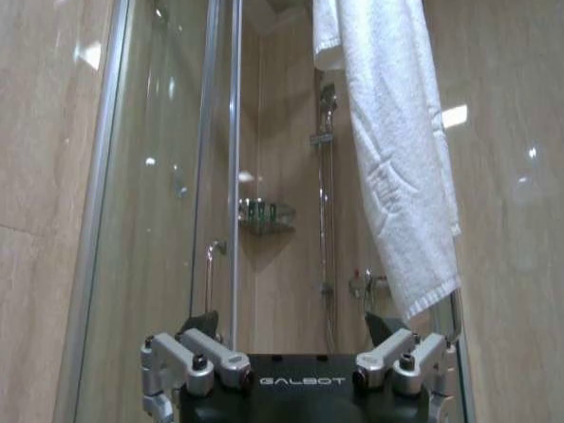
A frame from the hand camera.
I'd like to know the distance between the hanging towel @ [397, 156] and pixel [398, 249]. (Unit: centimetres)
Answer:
13 centimetres
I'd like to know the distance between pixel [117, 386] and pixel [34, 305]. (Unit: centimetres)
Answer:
25 centimetres
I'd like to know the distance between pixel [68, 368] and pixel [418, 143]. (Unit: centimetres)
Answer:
86 centimetres
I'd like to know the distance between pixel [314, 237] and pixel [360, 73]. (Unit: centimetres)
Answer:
89 centimetres
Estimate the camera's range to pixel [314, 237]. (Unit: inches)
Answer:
58 inches
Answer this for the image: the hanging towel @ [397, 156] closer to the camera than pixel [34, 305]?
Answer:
Yes
